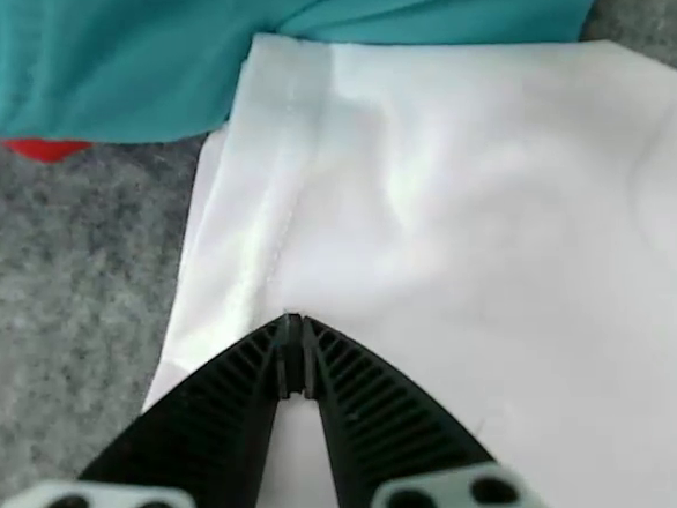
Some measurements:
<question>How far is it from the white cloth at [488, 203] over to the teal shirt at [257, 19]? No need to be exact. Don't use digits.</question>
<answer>Sixty-seven millimetres.</answer>
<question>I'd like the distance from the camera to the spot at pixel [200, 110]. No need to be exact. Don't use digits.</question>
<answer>One hundred nineteen millimetres.</answer>
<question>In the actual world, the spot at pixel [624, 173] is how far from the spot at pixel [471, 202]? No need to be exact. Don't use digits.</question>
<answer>Thirty-seven millimetres.</answer>
